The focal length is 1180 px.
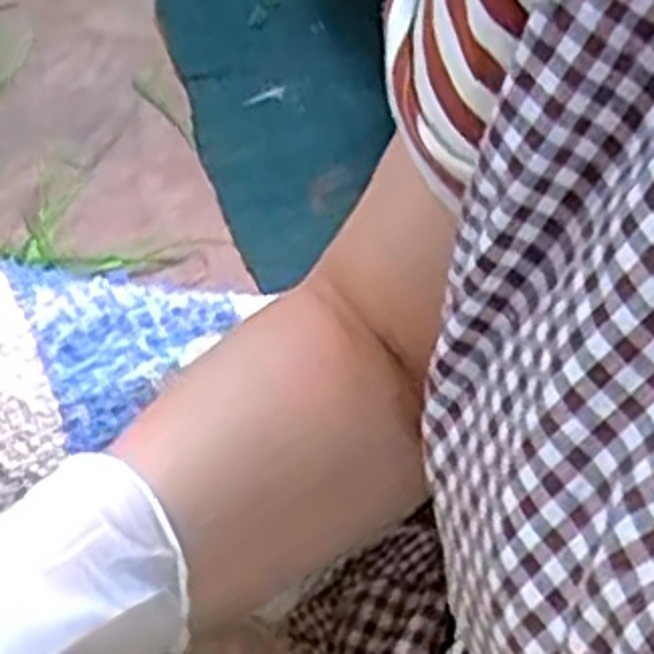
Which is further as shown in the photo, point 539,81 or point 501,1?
point 501,1

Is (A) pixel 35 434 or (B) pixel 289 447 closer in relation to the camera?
(B) pixel 289 447

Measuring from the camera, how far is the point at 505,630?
0.27 metres

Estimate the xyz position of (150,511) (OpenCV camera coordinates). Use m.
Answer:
(-0.052, 0.054, 0.344)

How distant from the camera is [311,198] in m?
1.16

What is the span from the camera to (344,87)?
1.22 metres

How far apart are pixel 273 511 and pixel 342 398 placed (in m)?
0.04

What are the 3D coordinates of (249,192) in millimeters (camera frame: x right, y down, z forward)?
(-77, -132, 1150)

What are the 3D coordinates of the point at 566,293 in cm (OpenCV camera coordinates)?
(5.4, -0.8, 26.9)

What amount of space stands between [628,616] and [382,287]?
182 mm

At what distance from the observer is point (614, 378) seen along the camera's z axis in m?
0.25

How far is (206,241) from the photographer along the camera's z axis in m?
1.11

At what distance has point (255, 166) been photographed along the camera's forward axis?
3.824 ft

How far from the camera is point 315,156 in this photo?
1184mm

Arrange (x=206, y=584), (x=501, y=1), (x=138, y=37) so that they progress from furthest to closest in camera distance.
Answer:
(x=138, y=37) > (x=206, y=584) > (x=501, y=1)

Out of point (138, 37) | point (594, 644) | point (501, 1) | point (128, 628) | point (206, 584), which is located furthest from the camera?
point (138, 37)

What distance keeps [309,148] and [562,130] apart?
0.94m

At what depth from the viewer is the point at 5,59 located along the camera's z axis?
121.5cm

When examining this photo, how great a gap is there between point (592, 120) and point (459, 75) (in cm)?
6.0

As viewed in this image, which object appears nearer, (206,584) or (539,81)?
(539,81)

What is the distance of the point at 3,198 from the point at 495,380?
0.92 m

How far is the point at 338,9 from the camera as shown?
126.9 centimetres

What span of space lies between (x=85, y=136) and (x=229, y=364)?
2.779ft
